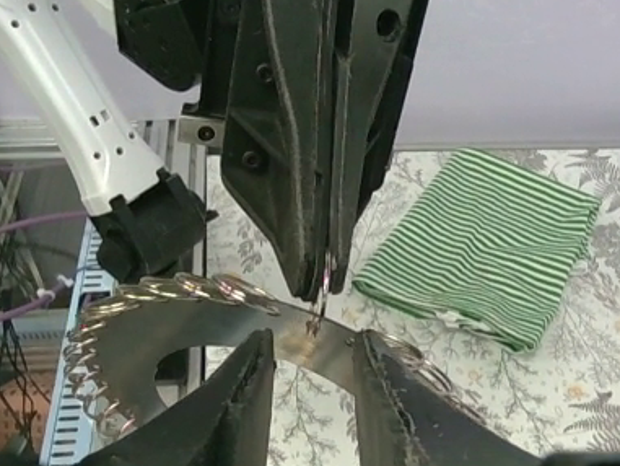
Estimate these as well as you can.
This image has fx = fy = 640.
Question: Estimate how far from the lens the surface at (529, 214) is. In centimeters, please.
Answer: The surface at (529, 214) sits about 73.8 centimeters away.

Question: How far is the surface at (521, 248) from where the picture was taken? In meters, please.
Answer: Depth: 0.699 meters.

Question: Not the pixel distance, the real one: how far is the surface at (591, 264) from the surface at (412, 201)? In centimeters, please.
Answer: The distance is about 21.4 centimeters.

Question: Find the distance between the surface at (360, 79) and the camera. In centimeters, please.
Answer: The camera is 18.3 centimeters from the surface at (360, 79).

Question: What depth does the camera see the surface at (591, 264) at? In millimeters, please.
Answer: 706 millimeters from the camera.

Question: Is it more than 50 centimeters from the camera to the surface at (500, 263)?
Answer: Yes.

